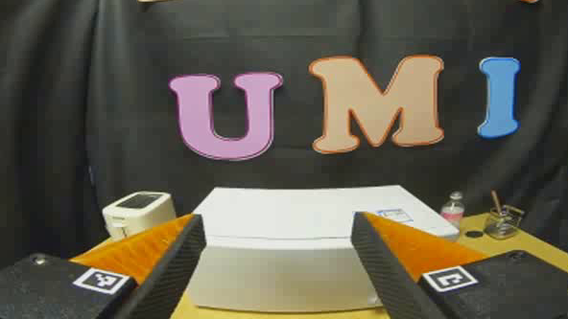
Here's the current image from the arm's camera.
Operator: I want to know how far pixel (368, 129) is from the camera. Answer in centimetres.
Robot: 65.5 centimetres.
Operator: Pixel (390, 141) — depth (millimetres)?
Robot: 666 millimetres.
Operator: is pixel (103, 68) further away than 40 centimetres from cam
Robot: Yes.
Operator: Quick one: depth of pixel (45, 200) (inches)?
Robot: 23.8 inches.
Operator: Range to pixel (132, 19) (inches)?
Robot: 24.6 inches.
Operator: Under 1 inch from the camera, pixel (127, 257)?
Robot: No.
